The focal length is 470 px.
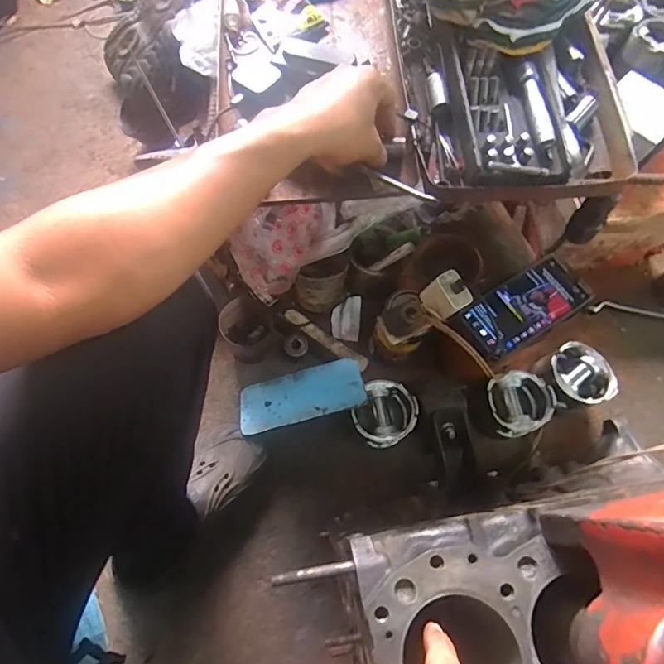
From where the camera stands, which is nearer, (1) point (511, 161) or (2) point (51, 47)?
(1) point (511, 161)

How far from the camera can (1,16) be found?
1.05 m

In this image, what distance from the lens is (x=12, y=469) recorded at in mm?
342

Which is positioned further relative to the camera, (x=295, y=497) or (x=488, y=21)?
(x=295, y=497)

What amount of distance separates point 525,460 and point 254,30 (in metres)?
0.70

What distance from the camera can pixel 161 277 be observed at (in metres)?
0.32

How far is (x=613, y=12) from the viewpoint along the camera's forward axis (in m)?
1.01

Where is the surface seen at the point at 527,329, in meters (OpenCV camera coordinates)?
(0.237, -0.003, 0.598)

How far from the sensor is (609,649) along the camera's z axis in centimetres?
30.4

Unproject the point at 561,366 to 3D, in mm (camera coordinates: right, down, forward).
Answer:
(355, 54, 766)

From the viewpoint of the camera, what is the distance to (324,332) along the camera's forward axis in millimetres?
789

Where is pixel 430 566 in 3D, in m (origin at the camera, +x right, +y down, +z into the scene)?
(0.081, 0.198, 0.405)

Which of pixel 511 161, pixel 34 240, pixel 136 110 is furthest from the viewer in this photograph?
pixel 136 110

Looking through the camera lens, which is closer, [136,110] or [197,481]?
[197,481]

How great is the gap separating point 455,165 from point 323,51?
220 mm

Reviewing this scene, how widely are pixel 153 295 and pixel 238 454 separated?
0.40 metres

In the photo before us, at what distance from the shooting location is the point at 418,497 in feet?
2.07

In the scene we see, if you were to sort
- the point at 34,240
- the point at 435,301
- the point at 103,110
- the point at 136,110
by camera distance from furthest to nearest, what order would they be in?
the point at 103,110, the point at 136,110, the point at 435,301, the point at 34,240

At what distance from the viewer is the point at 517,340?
593 millimetres

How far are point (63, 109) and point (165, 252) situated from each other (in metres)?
0.90

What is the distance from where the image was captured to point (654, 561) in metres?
0.30

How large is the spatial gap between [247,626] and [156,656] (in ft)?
0.41

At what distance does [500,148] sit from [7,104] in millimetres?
1046
